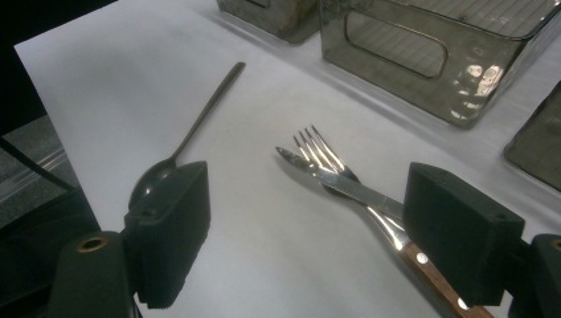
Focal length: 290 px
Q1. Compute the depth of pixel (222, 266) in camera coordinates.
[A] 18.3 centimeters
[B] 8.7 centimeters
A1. A

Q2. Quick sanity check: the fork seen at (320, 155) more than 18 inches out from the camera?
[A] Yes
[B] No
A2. B

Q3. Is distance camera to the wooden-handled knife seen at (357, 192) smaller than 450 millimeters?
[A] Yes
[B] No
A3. A

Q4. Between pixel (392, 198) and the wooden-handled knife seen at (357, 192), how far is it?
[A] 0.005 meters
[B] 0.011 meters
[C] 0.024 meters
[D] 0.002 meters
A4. C

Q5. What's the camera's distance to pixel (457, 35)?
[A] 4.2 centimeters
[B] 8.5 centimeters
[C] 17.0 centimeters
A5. C

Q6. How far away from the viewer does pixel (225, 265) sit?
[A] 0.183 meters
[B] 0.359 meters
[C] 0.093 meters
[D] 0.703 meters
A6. A

